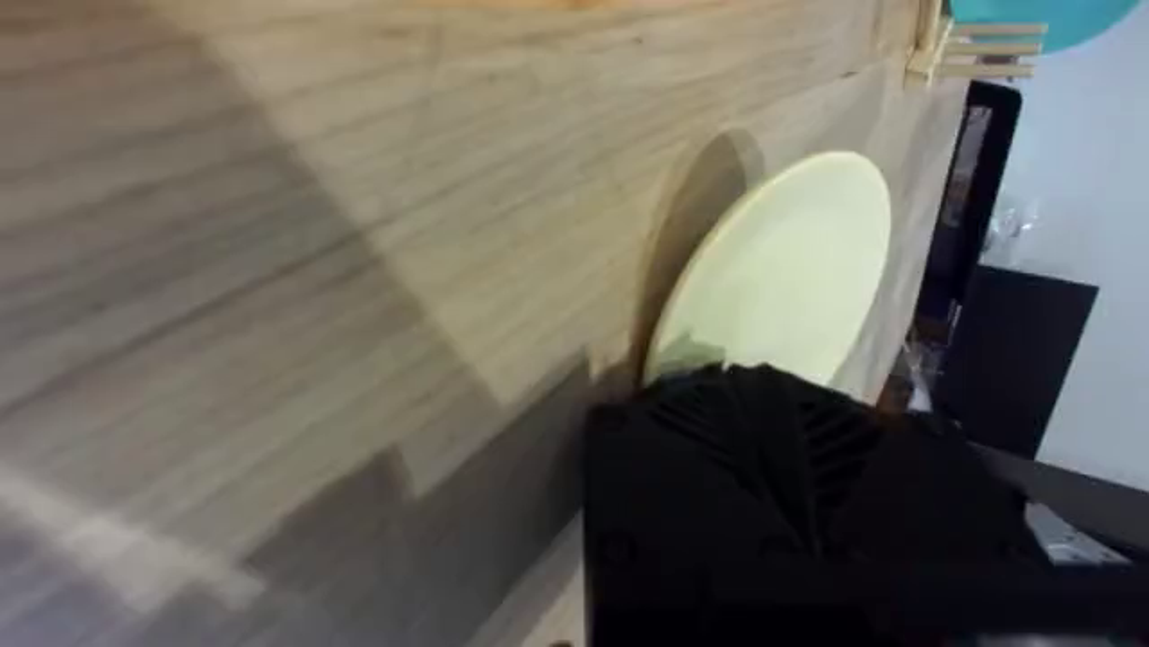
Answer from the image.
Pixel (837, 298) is 38 mm above the work surface.
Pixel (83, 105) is 0 mm above the work surface.
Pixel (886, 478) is 68 mm above the work surface.
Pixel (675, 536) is 44 mm above the work surface.
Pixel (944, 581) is 79 mm above the work surface.
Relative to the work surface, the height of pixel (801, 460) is 54 mm.
